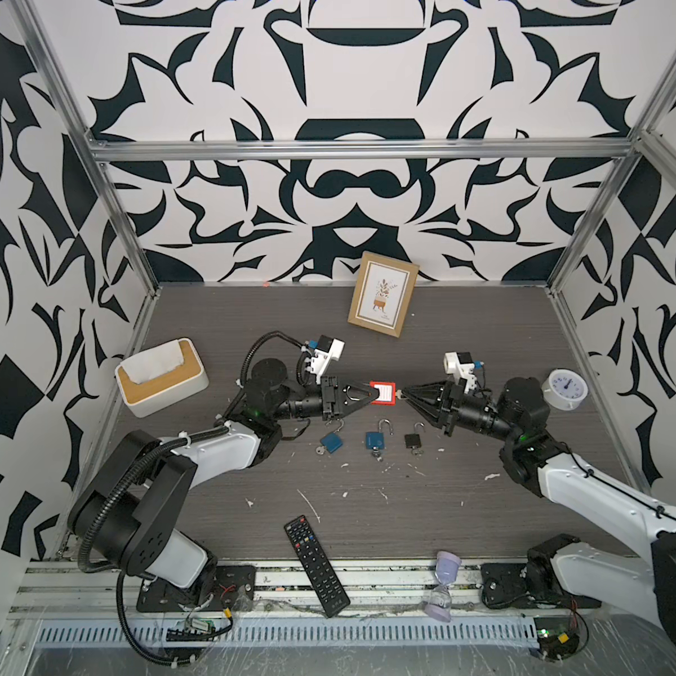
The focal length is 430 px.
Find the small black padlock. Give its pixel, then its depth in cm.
(413, 440), 93.7 cm
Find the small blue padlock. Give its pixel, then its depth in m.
(374, 440), 0.932 m
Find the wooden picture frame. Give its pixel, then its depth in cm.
(383, 289), 109.0 cm
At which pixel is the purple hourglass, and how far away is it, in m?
(438, 604), 0.707 m
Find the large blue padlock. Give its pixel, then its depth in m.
(333, 441), 0.938 m
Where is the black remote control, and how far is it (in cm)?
(333, 597), 72.8 cm
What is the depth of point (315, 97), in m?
0.882
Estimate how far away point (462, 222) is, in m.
1.141
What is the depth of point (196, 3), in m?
0.762
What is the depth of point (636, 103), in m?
0.898
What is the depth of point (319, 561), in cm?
77.2
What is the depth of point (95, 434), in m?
0.994
